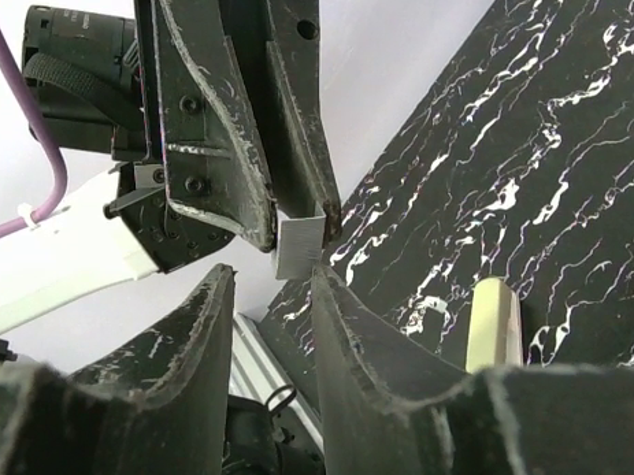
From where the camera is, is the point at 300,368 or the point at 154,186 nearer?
the point at 154,186

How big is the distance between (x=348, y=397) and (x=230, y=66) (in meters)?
0.119

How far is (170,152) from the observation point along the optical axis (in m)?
0.183

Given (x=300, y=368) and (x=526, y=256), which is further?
(x=300, y=368)

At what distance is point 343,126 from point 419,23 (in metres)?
0.189

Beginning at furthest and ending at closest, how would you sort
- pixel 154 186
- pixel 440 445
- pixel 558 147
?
pixel 558 147, pixel 154 186, pixel 440 445

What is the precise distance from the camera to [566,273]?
19.93 inches

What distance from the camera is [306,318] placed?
728 millimetres

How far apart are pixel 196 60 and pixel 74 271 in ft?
0.682

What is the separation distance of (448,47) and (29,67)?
0.707m

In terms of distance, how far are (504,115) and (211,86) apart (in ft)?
1.864

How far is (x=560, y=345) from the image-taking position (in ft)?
1.567

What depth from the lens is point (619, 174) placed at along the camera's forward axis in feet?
1.696

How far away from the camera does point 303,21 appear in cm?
18.2

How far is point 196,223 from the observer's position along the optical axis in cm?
30.8

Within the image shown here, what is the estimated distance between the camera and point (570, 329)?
47.9cm

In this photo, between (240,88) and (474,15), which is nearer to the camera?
(240,88)

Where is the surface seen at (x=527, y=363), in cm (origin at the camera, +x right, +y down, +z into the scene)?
(18.5, 11.0, 49.0)

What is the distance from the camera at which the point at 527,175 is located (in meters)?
0.588

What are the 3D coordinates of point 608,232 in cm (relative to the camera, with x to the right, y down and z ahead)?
(26.1, -0.5, 49.7)

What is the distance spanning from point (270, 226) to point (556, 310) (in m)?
0.422

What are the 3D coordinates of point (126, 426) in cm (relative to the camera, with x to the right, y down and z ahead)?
(-1.6, 1.6, 4.5)

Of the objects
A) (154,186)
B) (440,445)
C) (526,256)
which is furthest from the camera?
(526,256)
